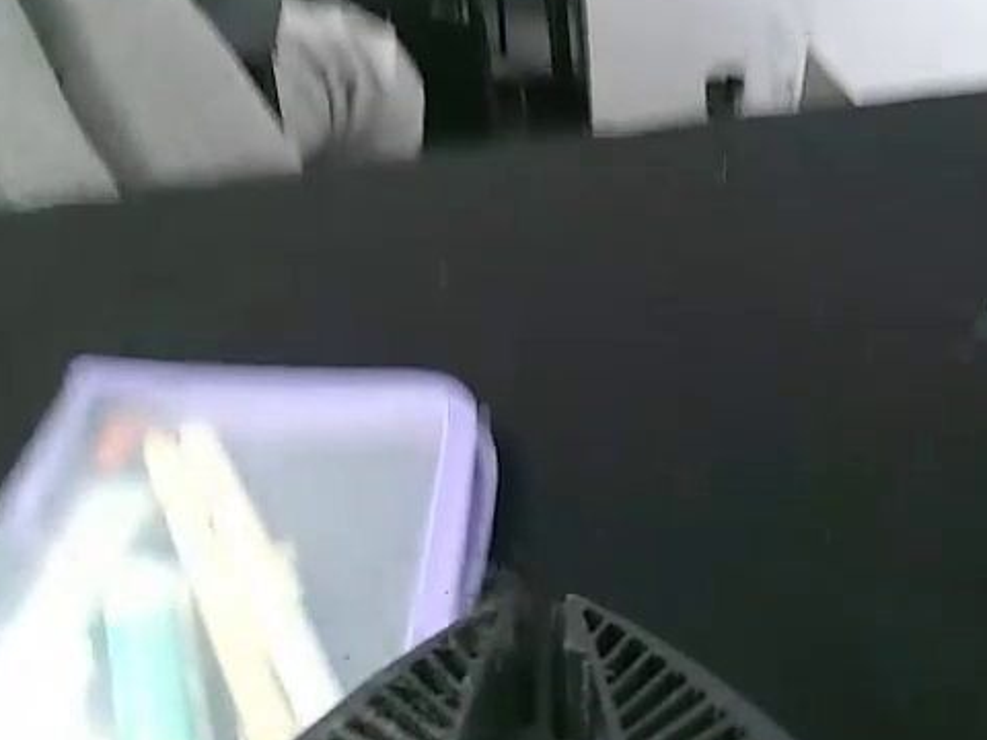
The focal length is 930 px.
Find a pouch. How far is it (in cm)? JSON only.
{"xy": [245, 564], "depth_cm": 24.6}
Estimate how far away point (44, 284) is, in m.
0.33
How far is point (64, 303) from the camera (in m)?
0.32
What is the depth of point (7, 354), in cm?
30.5
